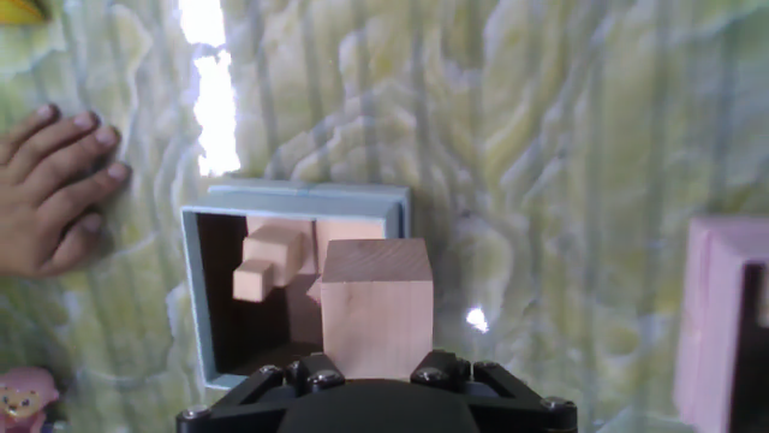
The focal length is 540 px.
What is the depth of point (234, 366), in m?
0.44
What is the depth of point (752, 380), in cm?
36.8
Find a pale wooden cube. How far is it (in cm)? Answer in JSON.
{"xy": [252, 276], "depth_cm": 34.3}
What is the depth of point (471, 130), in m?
0.39
